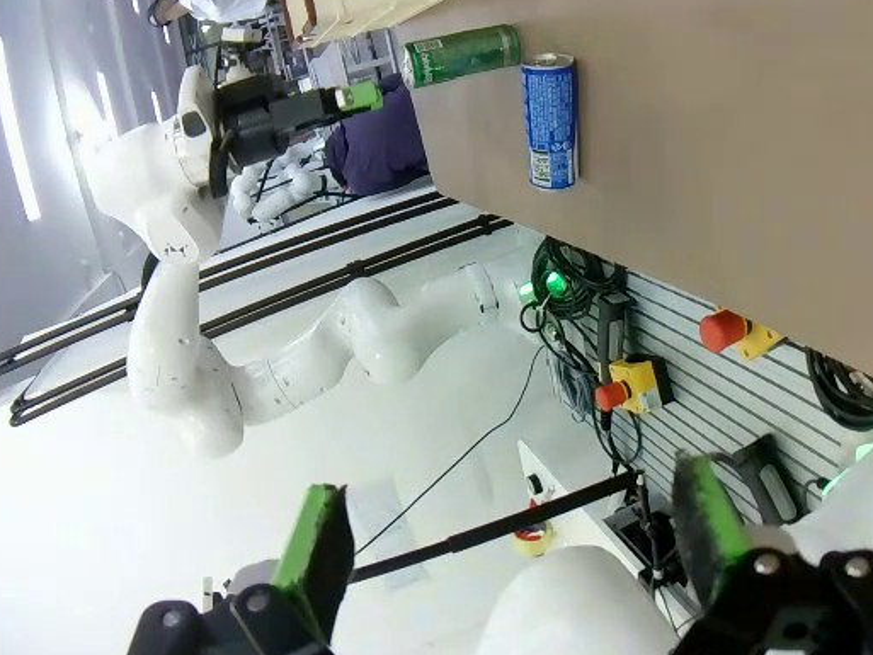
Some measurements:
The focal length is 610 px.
| closer to viewer the worktop at pixel (826,102) vs the green can at pixel (465,56) | the worktop |
| width of the blue can at pixel (550,123) in scene | 5 centimeters |
| the blue can at pixel (550,123) measured length | 14 centimeters |
| the blue can at pixel (550,123) depth value | 58 centimeters |
| direct distance the worktop at pixel (826,102)–the blue can at pixel (550,123) | 31 centimeters |
